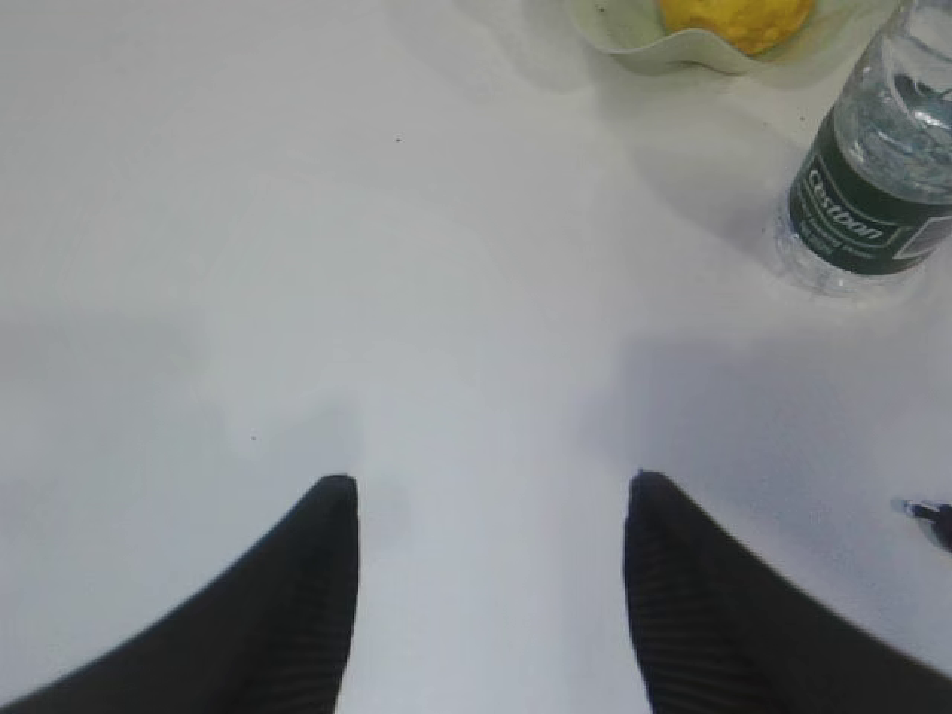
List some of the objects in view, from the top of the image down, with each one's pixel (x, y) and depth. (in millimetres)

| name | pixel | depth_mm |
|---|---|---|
| pale green bowl | [634, 30] | 372 |
| clear plastic water bottle | [869, 201] | 248 |
| small black object | [939, 516] | 276 |

